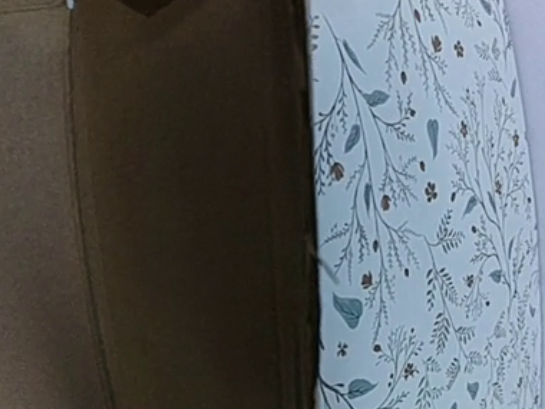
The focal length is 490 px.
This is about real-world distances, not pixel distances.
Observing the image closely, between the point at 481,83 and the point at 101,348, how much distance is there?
0.410 metres

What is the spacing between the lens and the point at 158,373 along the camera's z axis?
0.526ft

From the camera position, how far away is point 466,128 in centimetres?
41.3

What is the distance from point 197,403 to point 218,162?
3.07 inches

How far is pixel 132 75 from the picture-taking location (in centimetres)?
14.8

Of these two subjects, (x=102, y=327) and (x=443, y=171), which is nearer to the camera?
(x=102, y=327)

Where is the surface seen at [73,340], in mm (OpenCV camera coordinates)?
(-77, 51, 174)

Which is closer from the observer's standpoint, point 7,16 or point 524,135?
point 7,16

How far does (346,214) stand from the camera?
1.016 feet

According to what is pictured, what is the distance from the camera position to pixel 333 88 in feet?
0.990

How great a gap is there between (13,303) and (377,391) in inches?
10.36

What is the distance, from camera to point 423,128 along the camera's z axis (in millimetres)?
368

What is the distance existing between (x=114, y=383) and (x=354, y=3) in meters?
0.276

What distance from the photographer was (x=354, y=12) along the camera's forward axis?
0.314 m

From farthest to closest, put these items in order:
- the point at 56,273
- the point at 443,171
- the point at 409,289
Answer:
1. the point at 443,171
2. the point at 409,289
3. the point at 56,273

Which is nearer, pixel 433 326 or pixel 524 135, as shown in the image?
pixel 433 326

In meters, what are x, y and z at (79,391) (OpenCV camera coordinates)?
(-0.079, 0.073, 0.176)

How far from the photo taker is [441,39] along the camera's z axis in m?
0.386

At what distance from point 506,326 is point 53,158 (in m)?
0.488

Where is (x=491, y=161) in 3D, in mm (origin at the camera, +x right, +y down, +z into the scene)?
(214, -45, 447)

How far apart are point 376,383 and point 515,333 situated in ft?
0.875

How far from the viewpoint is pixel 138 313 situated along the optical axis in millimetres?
162

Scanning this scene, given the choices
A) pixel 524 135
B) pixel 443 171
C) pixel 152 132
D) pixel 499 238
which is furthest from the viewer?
pixel 524 135
